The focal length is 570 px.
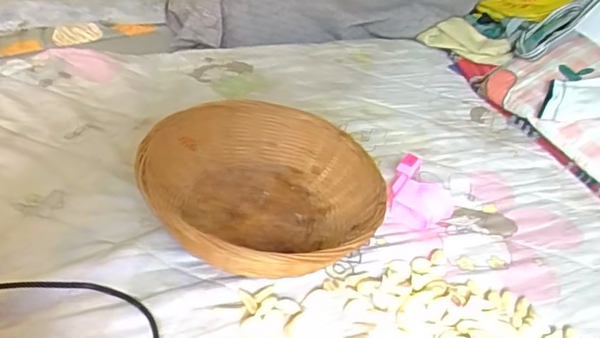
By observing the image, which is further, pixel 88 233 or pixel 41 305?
pixel 88 233

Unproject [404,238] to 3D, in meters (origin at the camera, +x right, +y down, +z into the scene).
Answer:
(0.116, 0.078, 0.630)

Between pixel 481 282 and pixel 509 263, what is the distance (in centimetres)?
5.2

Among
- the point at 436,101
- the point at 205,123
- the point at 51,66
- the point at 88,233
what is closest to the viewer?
the point at 88,233

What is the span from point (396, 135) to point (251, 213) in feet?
0.87

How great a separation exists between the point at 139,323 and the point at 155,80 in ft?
1.42

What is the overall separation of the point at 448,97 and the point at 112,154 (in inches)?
20.92

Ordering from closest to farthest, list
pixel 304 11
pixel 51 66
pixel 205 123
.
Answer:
pixel 205 123 < pixel 51 66 < pixel 304 11

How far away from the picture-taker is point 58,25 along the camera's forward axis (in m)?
1.01

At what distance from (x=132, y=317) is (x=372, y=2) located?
0.76m

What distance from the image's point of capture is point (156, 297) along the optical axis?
508mm

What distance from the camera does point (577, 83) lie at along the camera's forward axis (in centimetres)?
81.8

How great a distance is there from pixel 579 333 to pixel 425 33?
0.68 metres

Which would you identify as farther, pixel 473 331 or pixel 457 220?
pixel 457 220

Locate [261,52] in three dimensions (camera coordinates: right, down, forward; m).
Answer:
(-0.063, -0.192, 0.934)

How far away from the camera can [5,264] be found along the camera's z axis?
0.51 m

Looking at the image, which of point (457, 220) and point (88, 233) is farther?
point (457, 220)

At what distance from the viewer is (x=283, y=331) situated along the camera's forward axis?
0.51m

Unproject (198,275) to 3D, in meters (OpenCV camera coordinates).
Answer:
(-0.096, 0.101, 0.538)

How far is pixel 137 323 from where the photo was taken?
49.3 centimetres

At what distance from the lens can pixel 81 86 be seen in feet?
2.55

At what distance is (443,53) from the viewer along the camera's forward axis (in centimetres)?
104.1

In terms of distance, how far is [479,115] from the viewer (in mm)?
883
